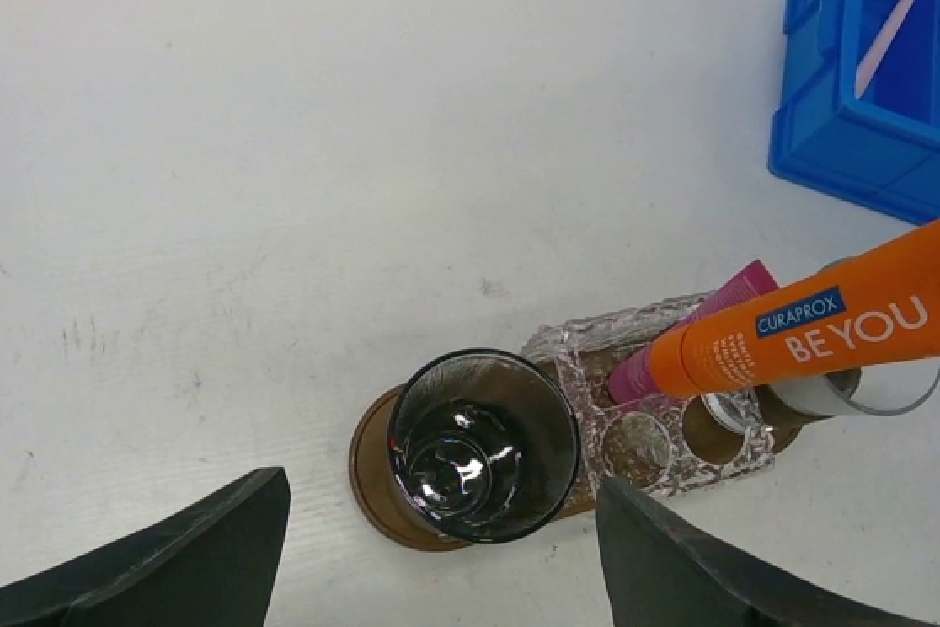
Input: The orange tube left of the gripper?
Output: Nope.
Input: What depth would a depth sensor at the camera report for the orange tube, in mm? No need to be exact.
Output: That's 180 mm.
